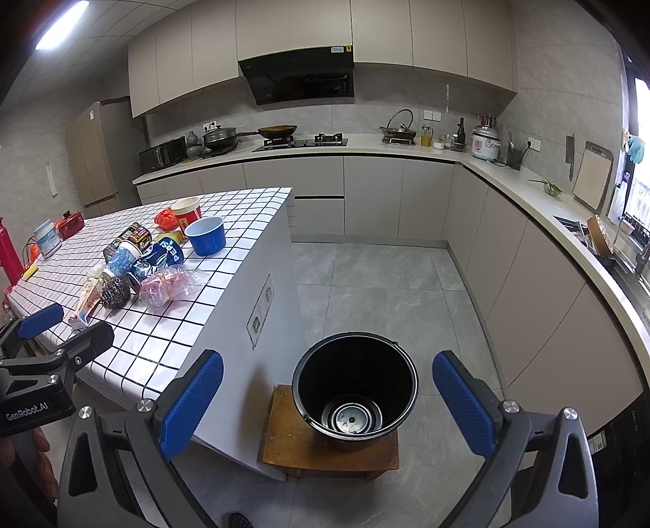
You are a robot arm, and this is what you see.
black gas hob pixel = (302, 141)
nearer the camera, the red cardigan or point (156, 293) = Not in the image
farther one between point (306, 245) and point (224, 317) = point (306, 245)
black angled range hood position in the image = (298, 78)
the light L-shaped countertop at (508, 178) camera range (meters) = 1.09
proximity winner point (469, 345) vs point (300, 267) = point (469, 345)
estimated 3D distance, point (338, 297) to the grey tiled floor at (386, 276) (meters) = 0.40
